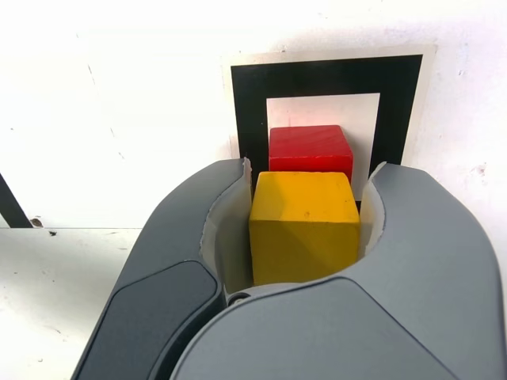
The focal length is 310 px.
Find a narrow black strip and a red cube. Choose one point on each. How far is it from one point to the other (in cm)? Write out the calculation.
Narrow black strip: pixel (11, 211), depth ~ 23.3 cm
Red cube: pixel (298, 148), depth ~ 15.2 cm
Gap across the image ~ 20.9 cm
Depth gap = 23.3 - 15.2 = 8.1 cm
Straight-line distance = sqrt(gap across the image**2 + depth gap**2) = sqrt(20.9**2 + 8.1**2) = 22.4 cm
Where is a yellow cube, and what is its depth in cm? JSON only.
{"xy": [303, 223], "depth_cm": 11.0}
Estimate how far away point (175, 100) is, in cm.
17.6
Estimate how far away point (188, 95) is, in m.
0.17
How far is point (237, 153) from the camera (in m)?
0.19
